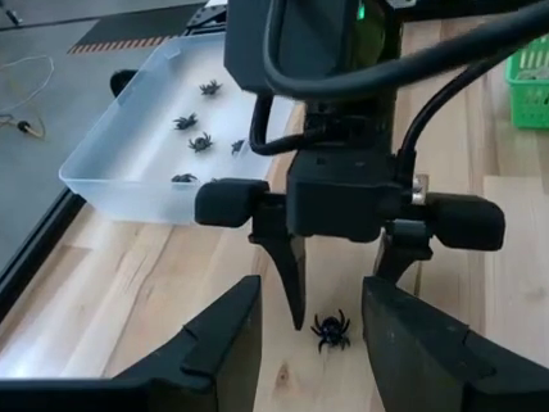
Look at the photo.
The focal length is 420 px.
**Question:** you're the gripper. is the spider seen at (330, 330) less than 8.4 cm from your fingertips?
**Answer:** no

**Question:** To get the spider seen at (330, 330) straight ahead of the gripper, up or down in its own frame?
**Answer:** down

